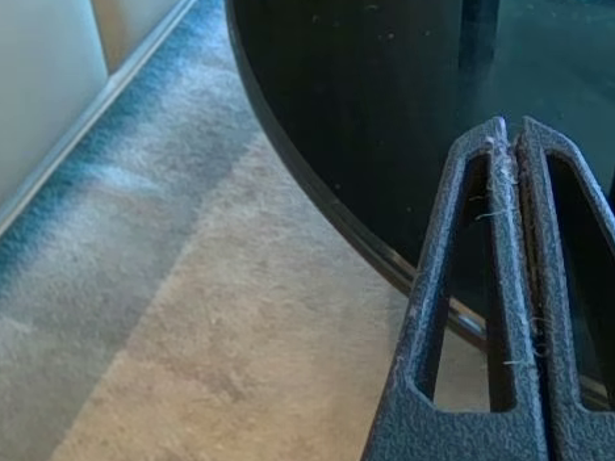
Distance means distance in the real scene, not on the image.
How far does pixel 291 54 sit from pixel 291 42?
13 millimetres

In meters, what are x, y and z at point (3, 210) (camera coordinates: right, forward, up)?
(-0.307, 0.938, 0.021)

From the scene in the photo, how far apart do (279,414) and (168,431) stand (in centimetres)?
11.2

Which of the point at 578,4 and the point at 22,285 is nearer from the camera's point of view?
the point at 578,4

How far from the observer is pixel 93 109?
3.425 feet

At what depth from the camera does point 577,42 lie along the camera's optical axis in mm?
578

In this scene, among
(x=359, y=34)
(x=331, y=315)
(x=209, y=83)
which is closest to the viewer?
(x=359, y=34)

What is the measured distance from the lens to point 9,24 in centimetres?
85.9

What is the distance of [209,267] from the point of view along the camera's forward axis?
3.438 feet

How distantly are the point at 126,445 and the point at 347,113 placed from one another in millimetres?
510

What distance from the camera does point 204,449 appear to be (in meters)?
0.896

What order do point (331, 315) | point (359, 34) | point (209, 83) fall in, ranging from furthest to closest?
1. point (209, 83)
2. point (331, 315)
3. point (359, 34)

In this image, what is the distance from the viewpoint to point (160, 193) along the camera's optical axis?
113.0 cm

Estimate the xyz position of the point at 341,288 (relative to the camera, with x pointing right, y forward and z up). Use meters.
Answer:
(0.041, 1.008, -0.068)

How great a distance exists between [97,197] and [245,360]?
31.9cm

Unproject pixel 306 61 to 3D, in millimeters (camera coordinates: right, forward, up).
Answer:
(1, 576, 113)

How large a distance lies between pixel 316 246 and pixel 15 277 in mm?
350

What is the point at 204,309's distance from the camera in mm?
1009

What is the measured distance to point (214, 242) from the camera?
1.071 m

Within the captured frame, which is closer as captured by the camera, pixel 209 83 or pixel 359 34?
pixel 359 34

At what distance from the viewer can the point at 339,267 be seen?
1.030m

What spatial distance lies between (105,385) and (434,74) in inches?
22.03
